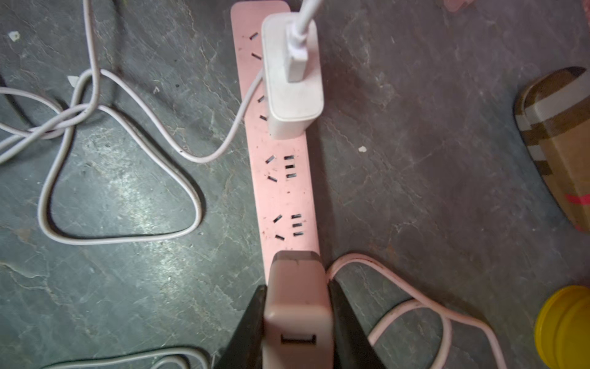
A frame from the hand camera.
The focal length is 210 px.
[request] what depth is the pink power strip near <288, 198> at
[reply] 16 cm
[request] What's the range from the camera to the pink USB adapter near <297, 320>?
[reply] 7 cm
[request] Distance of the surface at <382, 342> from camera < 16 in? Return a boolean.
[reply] true
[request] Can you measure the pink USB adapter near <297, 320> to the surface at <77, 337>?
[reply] 21 cm
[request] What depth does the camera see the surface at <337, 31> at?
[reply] 18 cm
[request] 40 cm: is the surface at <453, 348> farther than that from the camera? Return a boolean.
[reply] false
